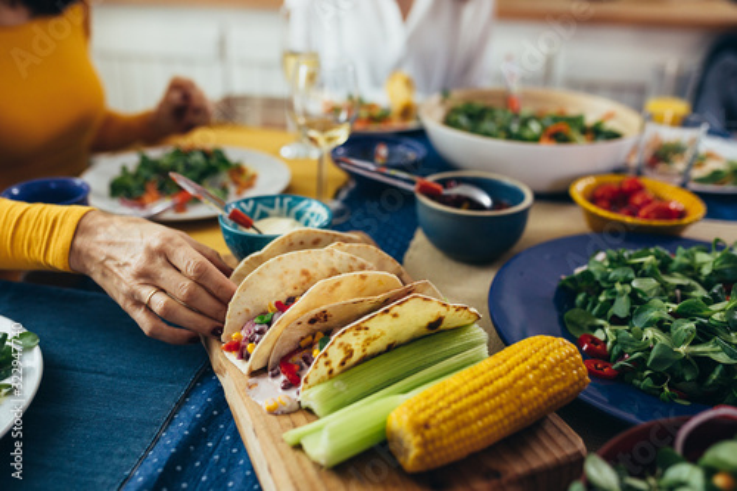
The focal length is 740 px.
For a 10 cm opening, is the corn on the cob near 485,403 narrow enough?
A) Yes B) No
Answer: A
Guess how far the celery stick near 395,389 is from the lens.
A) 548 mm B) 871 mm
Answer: A
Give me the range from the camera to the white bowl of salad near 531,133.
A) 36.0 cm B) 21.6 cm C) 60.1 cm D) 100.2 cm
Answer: D
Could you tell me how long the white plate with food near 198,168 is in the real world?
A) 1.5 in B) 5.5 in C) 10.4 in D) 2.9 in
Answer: C
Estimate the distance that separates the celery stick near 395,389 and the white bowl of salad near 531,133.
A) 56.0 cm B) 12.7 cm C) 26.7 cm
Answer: A
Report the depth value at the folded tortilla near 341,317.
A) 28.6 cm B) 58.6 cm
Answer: B
